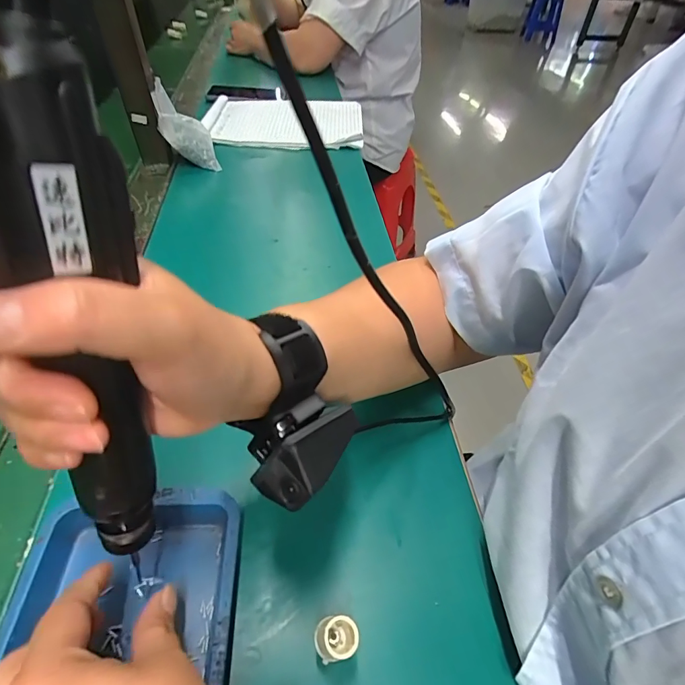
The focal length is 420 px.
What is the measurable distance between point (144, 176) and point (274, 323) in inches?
21.60

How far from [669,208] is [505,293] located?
9.9cm

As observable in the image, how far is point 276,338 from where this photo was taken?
0.668ft

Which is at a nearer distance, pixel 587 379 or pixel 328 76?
pixel 587 379

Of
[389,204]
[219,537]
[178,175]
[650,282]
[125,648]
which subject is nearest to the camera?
[650,282]

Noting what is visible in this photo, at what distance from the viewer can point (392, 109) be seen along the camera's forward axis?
1.187 metres

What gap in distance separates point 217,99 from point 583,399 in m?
0.897

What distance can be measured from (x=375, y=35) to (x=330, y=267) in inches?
33.54

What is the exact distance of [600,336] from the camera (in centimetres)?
20.2

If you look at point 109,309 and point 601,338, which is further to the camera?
point 601,338

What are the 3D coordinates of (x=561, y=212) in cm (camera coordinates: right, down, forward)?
(12.9, -7.7, 24.8)

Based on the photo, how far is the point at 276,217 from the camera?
56.7 centimetres

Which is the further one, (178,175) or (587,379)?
(178,175)

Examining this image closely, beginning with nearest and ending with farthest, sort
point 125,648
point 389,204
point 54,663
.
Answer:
point 54,663
point 125,648
point 389,204

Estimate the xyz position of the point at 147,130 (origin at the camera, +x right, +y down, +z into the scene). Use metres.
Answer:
(-0.281, -0.306, 0.606)

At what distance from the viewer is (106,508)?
179mm

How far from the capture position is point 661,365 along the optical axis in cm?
18.1

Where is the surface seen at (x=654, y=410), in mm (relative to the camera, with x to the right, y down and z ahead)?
(134, 29, 180)

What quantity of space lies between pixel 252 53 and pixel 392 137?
446 millimetres

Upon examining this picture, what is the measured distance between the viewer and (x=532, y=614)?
0.745ft

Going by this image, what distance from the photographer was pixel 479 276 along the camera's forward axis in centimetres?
29.1

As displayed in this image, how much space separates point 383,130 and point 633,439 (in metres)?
1.204

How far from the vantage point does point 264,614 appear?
258 millimetres
